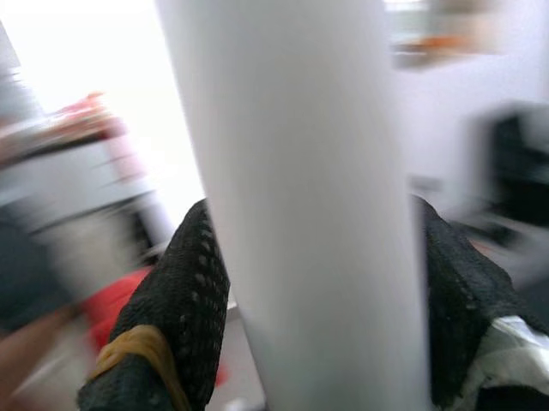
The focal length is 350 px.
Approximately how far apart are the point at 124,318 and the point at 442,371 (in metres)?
0.055

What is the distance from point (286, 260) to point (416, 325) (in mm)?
27

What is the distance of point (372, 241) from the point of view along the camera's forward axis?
54 millimetres

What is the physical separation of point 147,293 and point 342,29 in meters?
0.052

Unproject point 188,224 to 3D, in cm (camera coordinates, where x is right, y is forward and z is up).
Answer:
(-1.7, 7.1, -0.5)

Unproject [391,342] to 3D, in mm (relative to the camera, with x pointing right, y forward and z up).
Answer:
(20, 58, -24)

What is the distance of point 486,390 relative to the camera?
0.054 metres

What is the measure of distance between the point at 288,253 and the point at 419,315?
2.7 centimetres

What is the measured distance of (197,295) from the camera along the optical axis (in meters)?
0.061

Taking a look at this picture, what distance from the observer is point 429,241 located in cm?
6.3

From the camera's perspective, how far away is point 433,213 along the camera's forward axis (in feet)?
0.227

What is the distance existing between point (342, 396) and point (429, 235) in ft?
0.108

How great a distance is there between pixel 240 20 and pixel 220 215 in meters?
0.030

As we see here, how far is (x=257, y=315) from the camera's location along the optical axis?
0.199 feet

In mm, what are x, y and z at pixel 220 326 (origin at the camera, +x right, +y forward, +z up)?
(-10, 67, -24)

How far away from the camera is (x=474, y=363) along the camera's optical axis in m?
0.054

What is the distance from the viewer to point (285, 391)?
0.065 m

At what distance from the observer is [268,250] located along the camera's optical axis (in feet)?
0.180
